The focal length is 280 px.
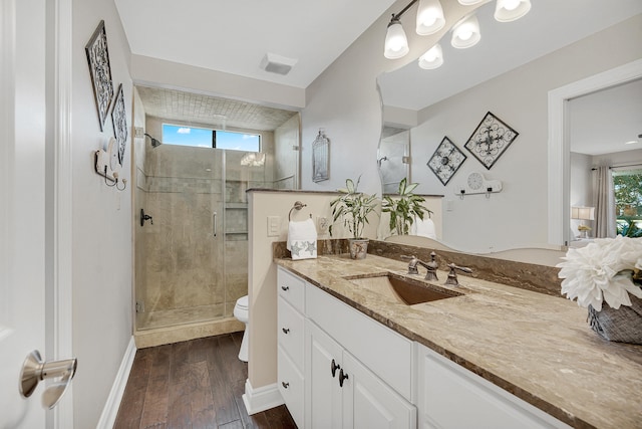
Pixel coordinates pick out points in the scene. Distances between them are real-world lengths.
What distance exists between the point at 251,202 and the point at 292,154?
5.78 ft

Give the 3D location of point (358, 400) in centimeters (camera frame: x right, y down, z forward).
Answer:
(12, 61, 93)

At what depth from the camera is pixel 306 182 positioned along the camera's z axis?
10.1ft

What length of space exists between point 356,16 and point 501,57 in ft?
3.77

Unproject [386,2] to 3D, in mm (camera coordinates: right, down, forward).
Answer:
(420, -1353, 1802)

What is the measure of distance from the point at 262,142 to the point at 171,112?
1.16 meters

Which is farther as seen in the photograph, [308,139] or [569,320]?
[308,139]

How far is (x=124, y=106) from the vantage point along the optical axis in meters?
2.07

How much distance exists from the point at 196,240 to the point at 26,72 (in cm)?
289

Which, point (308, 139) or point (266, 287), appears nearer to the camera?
point (266, 287)

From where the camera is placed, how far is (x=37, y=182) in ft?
1.72

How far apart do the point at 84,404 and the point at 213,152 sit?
101 inches

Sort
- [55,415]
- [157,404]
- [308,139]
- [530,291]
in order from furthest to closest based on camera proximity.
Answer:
[308,139] → [157,404] → [530,291] → [55,415]

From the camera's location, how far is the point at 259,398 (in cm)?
171

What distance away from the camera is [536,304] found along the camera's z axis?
3.02 feet

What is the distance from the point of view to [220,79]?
269 cm

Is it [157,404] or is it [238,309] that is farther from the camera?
[238,309]

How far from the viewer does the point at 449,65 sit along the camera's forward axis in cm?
143

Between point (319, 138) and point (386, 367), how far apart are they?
7.35 feet

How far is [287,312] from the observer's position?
1.56 meters

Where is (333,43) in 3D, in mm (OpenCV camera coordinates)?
(99, -1351, 2234)

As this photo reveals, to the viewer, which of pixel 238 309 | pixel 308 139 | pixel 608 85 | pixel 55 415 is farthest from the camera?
pixel 308 139

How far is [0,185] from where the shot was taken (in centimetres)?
42
